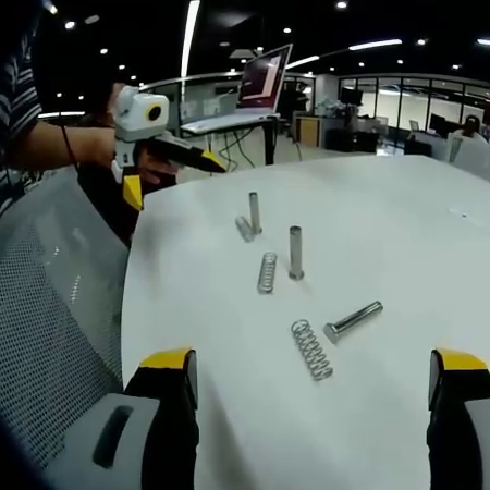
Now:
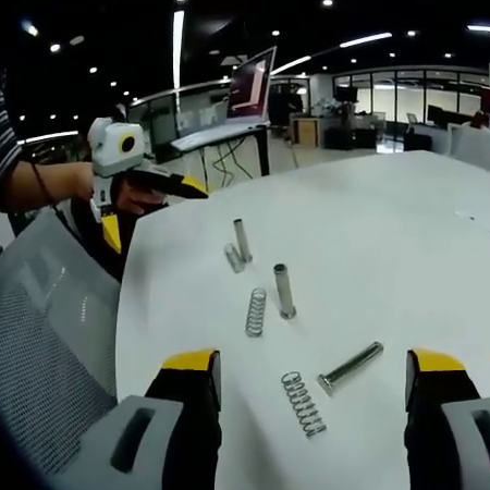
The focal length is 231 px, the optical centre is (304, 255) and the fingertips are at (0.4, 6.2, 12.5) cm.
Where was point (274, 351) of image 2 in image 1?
[284, 305]
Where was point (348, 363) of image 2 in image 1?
[353, 315]
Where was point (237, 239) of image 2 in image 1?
[251, 210]
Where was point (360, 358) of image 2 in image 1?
[363, 311]
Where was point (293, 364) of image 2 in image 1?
[302, 316]
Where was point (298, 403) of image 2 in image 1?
[307, 348]
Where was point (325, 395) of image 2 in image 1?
[330, 344]
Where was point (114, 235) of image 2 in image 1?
[137, 194]
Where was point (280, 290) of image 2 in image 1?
[292, 252]
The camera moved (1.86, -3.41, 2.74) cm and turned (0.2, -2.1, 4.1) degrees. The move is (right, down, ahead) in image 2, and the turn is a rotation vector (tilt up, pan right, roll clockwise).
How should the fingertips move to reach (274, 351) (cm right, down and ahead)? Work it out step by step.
In image 1: (284, 305)
Lens distortion: too large to triangulate
Estimated depth ~ 18.6 cm
Right of the camera ~ -2.5 cm
Down from the camera ~ 8.3 cm
From the fingertips = (right, down, depth) - fingertips = (-2.5, 8.3, 18.6) - (0.4, 6.2, 12.5) = (-2.9, 2.1, 6.1) cm
If I closed now, would that point be between the fingertips? no
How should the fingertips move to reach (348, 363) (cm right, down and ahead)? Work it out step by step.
In image 1: (353, 315)
Lens distortion: too large to triangulate
Estimated depth ~ 16.3 cm
Right of the camera ~ 3.4 cm
Down from the camera ~ 8.4 cm
From the fingertips = (right, down, depth) - fingertips = (3.4, 8.4, 16.3) - (0.4, 6.2, 12.5) = (3.0, 2.2, 3.8) cm
If I closed now, would that point be between the fingertips? no
